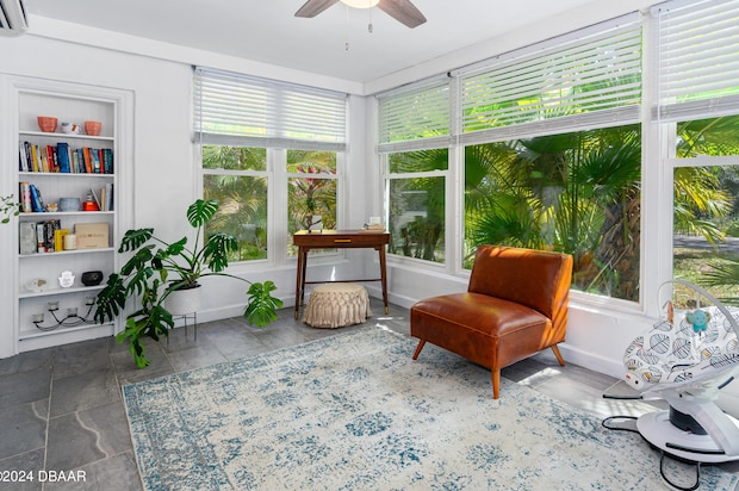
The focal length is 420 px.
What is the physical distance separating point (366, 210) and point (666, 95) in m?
3.30

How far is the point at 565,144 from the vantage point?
10.6 ft

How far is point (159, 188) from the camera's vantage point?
381cm

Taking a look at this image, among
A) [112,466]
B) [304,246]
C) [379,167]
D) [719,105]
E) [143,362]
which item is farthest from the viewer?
[379,167]

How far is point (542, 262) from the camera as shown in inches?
115

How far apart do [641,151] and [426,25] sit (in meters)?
1.86

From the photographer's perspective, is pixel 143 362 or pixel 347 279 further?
pixel 347 279

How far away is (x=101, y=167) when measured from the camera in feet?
11.8

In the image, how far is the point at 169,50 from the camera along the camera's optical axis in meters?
3.75

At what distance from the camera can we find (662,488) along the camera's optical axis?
5.76ft

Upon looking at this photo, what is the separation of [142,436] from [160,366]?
982 millimetres

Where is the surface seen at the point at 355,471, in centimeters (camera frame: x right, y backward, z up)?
(-6, -187, -101)

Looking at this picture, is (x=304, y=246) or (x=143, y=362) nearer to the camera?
(x=143, y=362)

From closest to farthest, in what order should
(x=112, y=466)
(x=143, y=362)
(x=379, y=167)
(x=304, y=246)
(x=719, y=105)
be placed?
(x=112, y=466) → (x=719, y=105) → (x=143, y=362) → (x=304, y=246) → (x=379, y=167)

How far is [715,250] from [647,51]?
133 centimetres

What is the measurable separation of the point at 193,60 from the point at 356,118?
193 centimetres

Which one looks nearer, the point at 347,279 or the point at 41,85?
the point at 41,85

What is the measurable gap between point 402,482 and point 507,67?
325cm

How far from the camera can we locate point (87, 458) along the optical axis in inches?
77.4

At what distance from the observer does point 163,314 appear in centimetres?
315

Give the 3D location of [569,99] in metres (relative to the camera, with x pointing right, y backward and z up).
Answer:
(1.50, -3.14, 1.10)

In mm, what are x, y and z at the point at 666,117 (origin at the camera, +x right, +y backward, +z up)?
(1844, -2589, 794)

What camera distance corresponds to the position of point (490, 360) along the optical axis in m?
2.55
